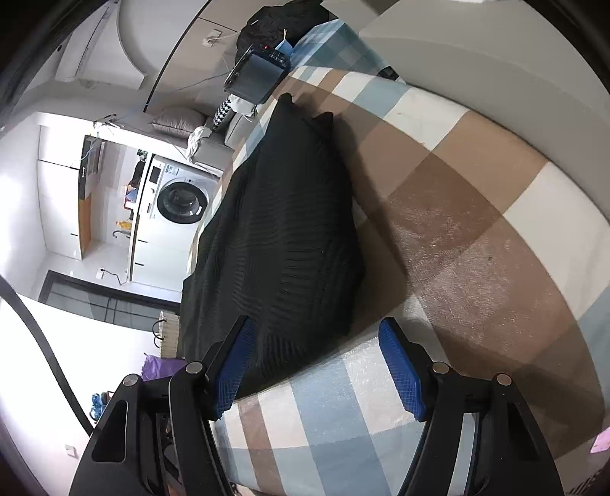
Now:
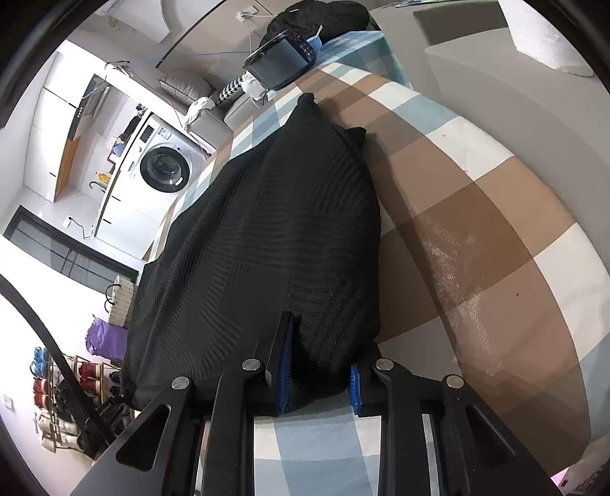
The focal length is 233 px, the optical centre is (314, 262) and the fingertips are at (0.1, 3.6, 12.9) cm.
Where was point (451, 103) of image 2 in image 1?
[405, 77]
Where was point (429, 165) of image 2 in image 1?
[390, 148]
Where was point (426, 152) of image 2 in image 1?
[386, 135]
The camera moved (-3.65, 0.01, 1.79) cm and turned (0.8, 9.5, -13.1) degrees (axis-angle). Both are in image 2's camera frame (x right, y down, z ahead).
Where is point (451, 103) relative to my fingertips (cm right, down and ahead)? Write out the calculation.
Match in image 1: (405, 77)
Lens distortion: too large to triangulate
Estimated depth ~ 14.6 cm
Right of the camera ~ 12.3 cm
Down from the camera ~ -14.2 cm
From the fingertips = (right, down, depth) - fingertips = (12.3, -14.2, 14.6) - (0.1, 3.6, 12.9) = (12.2, -17.8, 1.7) cm
Between the fingers? no
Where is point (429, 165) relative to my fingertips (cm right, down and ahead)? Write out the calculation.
Match in image 1: (390, 148)
Lens distortion: too large to triangulate
Estimated depth ~ 14.8 cm
Right of the camera ~ 8.6 cm
Down from the camera ~ -7.2 cm
From the fingertips = (right, down, depth) - fingertips = (8.6, -7.2, 14.8) - (0.1, 3.6, 12.9) = (8.5, -10.8, 1.9) cm
Between the fingers? no
